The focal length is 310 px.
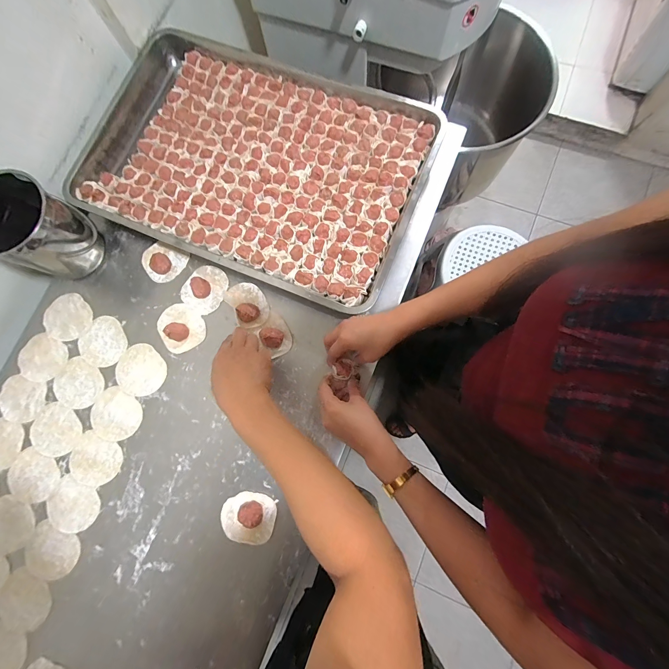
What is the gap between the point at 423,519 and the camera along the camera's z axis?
0.346m

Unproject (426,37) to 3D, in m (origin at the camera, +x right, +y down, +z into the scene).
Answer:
(0.185, -0.597, 0.620)

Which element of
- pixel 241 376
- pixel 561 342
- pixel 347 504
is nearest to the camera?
pixel 561 342

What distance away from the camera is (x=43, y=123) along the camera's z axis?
51.5 centimetres

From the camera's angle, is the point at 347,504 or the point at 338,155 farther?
the point at 338,155

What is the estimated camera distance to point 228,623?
45.3 cm

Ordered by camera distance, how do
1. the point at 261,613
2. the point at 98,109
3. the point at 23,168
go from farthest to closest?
1. the point at 98,109
2. the point at 23,168
3. the point at 261,613

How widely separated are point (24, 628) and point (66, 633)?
0.065 meters

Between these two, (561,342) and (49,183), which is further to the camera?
(49,183)

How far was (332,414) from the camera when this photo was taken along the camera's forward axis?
1.386 feet

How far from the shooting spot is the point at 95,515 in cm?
48.3

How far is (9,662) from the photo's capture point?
1.461ft

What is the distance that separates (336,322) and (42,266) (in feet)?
1.581

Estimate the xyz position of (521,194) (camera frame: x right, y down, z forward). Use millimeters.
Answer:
(828, -618, 1362)

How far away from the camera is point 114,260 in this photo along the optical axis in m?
0.557

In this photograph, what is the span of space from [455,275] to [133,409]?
81.6cm

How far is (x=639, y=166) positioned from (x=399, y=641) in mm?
1876

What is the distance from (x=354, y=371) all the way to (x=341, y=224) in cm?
24.8

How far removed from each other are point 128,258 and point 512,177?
1.541 meters

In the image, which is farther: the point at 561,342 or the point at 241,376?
the point at 241,376

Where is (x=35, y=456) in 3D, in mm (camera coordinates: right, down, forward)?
(-486, 199, 501)

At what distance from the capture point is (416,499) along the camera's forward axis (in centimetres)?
35.7

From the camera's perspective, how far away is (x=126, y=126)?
613 millimetres
